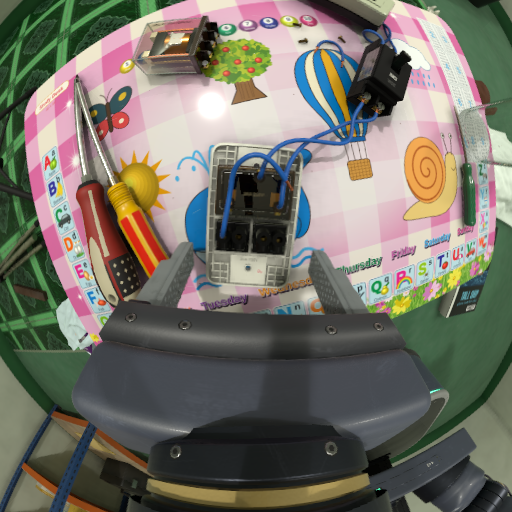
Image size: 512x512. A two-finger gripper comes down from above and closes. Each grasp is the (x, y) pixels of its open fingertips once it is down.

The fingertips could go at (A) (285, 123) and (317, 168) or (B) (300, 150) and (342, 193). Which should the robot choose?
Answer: A

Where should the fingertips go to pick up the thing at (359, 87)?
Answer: [[306, 122], [344, 163]]

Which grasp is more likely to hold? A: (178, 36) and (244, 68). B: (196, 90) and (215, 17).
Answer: B

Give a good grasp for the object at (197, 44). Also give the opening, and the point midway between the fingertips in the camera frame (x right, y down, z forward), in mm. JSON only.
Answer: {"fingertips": [[188, 50], [227, 50]], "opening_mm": 34, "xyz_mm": [-40, -172, 121]}

